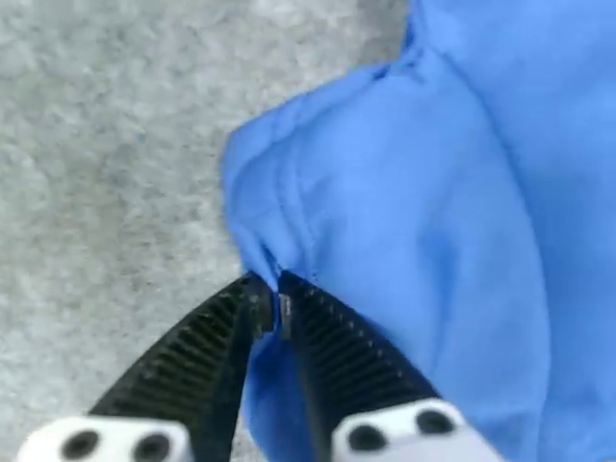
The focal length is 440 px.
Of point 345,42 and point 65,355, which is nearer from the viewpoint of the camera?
point 345,42

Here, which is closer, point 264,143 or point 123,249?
point 264,143

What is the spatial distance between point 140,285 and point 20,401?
7.4cm

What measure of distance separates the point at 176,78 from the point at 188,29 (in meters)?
0.011

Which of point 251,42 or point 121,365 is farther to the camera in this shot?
point 121,365

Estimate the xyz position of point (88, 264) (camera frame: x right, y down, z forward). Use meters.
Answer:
(-0.060, 0.011, 0.123)

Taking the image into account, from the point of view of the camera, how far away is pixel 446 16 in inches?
3.43

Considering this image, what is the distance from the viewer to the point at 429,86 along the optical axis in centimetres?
9.3

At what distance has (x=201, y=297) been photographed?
126 millimetres

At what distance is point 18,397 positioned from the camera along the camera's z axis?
0.152 m

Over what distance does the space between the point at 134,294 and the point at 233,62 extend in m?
0.072

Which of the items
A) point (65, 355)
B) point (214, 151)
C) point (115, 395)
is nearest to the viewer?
point (115, 395)

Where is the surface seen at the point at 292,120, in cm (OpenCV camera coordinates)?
(-0.2, -2.3, 9.7)

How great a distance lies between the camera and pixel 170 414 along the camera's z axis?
0.081 m

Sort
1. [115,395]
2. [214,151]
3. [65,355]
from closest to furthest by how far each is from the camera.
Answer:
[115,395], [214,151], [65,355]

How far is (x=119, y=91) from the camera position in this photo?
99 millimetres

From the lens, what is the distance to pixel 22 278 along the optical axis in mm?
127

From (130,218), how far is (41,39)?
45mm

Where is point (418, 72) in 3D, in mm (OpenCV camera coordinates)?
(24, -32, 92)

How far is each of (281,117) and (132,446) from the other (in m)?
0.069

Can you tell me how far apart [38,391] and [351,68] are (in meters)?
0.146

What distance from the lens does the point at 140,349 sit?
0.451 ft

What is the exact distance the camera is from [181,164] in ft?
0.350
